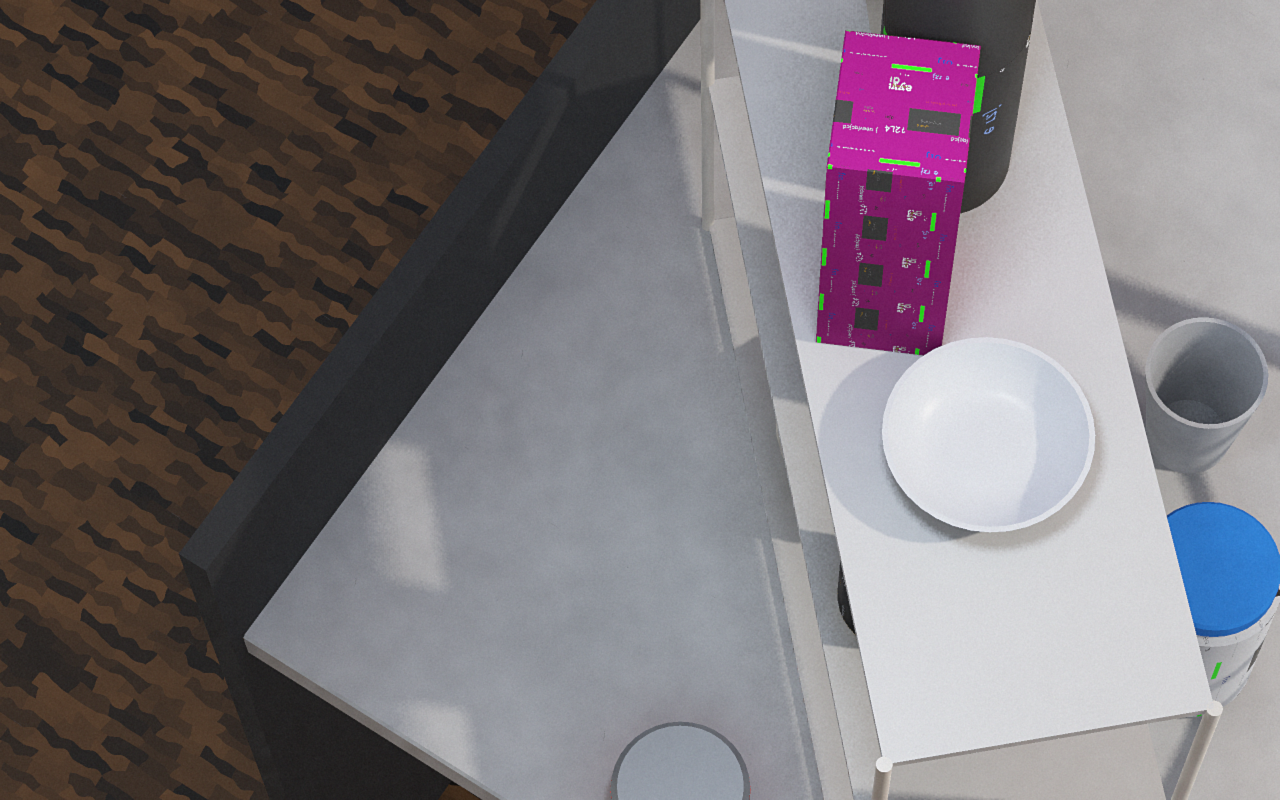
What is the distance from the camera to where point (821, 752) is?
220.1 centimetres

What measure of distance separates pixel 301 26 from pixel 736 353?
3.344ft

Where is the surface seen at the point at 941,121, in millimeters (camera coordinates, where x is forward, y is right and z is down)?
(1723, 146, -135)

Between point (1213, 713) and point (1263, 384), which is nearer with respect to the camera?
point (1213, 713)

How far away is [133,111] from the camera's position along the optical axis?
3.181 metres

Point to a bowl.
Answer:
(988,434)

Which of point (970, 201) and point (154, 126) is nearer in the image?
point (970, 201)

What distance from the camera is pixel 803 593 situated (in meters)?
2.244

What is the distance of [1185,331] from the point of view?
2.223 meters

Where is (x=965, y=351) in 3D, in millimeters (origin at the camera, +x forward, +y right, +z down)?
(1872, 171, -25)

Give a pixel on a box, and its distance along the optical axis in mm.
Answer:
(894, 191), 1729 mm

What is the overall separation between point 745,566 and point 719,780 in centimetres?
15.8

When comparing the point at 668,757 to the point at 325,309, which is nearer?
the point at 668,757

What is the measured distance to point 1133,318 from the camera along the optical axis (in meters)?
2.325

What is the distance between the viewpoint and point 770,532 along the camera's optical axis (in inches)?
89.07

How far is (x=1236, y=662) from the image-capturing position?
83.84 inches

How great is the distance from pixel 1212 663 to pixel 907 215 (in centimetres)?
49.1

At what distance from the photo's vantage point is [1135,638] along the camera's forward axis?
182.7 cm

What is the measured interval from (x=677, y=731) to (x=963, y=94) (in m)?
0.586
